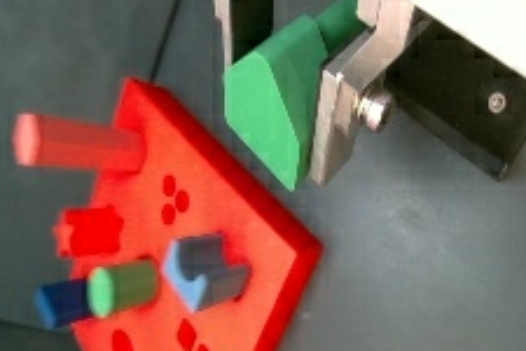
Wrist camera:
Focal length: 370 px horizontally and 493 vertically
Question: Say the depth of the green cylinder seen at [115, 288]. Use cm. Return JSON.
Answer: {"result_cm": 30.6}

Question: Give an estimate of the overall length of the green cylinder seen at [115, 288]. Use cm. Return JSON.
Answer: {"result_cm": 6.1}

